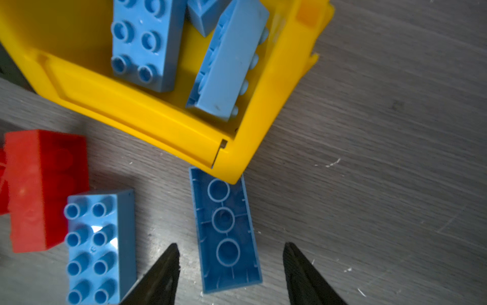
<question>Counting pixel columns from the left edge, does the yellow container at [54, 34] come after the middle column?</question>
<answer>no</answer>
<question>Panning a tight window horizontally from the blue brick at [205, 11] toward the studs-up blue lego at [99, 213]: is that a pan to the right or left?</question>
<answer>left</answer>
<question>After flipping this image so left swaps with right, is the studs-up blue lego at [99, 213] on the left or right?</question>
<answer>right</answer>
